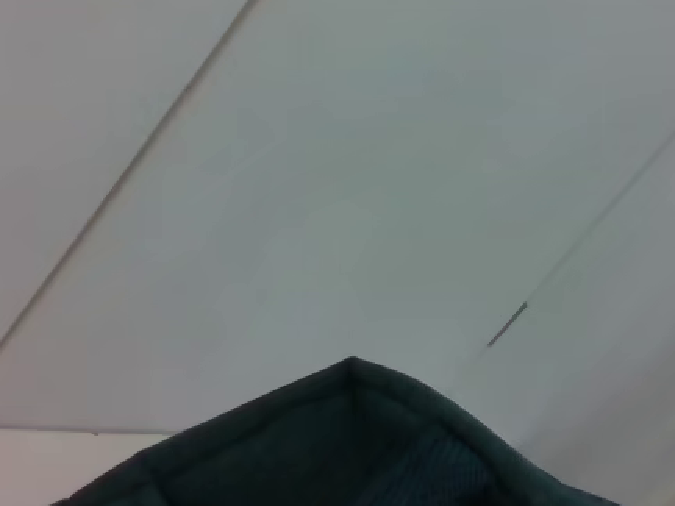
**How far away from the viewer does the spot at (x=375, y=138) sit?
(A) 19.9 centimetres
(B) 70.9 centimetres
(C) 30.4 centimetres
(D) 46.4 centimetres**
D

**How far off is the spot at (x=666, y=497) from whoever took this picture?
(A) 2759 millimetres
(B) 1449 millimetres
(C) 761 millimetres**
B

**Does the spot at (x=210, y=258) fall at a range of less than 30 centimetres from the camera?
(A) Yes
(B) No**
B

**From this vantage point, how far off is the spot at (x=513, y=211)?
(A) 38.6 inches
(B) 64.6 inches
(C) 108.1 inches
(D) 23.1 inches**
D

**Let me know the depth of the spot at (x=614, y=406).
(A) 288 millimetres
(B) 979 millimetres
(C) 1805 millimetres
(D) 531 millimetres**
B

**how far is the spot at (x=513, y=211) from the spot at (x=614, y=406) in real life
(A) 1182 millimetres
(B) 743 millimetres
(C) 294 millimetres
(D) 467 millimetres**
D

